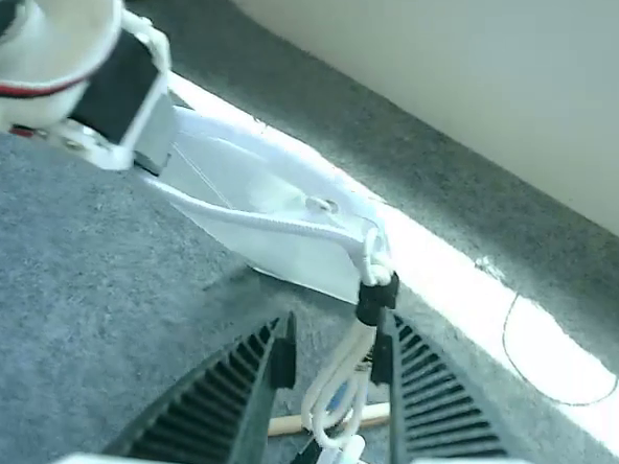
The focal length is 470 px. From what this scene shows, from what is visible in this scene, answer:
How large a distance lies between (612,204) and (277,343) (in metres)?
0.44

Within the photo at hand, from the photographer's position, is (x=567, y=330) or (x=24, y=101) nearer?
(x=24, y=101)

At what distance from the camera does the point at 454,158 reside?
0.51 meters

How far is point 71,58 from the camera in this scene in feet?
0.45

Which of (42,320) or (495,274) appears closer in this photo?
(42,320)

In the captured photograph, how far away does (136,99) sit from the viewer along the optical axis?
0.17 metres

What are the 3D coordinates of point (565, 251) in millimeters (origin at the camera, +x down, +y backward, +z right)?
(18, -435, 241)

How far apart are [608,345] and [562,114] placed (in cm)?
20.7

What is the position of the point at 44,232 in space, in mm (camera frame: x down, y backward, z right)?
(0, -412, -225)

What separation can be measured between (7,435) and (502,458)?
1.110ft

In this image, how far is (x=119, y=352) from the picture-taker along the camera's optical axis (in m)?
0.35

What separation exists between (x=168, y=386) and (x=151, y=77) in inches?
9.32

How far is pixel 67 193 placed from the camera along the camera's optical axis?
0.44m

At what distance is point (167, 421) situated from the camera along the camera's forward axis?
86 millimetres

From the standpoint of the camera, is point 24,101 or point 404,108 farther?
point 404,108

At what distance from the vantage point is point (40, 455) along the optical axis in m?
0.30

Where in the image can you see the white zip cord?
(343, 392)

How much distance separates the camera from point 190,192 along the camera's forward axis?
0.23m
